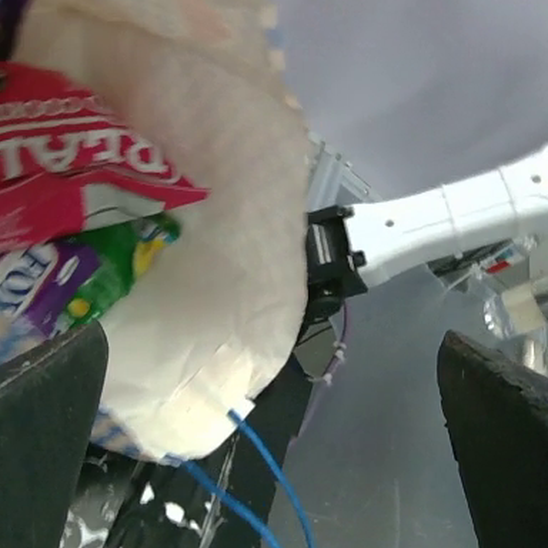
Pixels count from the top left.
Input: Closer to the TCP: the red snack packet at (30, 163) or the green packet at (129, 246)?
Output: The red snack packet is the nearer one.
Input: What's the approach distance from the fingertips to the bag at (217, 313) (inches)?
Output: Still 7.4 in.
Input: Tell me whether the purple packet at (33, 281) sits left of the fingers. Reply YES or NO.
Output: YES.
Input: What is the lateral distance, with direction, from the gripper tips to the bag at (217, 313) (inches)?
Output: Close to 1.8 in left.
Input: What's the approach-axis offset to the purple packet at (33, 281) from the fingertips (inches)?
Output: 6.4 in along the approach axis.
